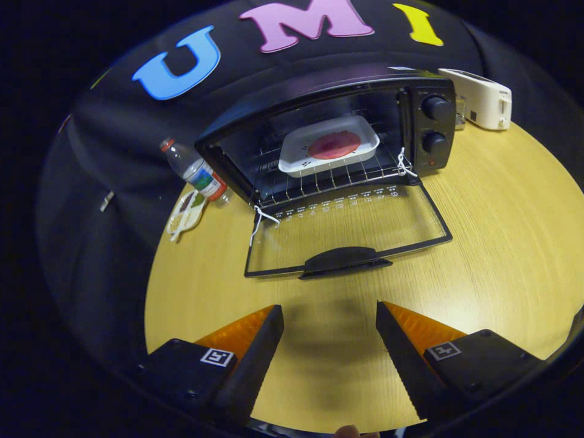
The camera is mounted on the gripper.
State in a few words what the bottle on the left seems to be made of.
Clear plastic
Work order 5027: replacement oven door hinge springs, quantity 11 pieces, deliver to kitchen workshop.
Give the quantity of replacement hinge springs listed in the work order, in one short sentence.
The work order lists 11 pieces.
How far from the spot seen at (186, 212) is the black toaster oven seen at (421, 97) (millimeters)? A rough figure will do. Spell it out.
five hundred sixty-four millimetres
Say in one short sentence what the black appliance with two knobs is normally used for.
It is normally used for toasting, baking or heating food.
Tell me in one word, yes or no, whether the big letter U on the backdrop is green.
No
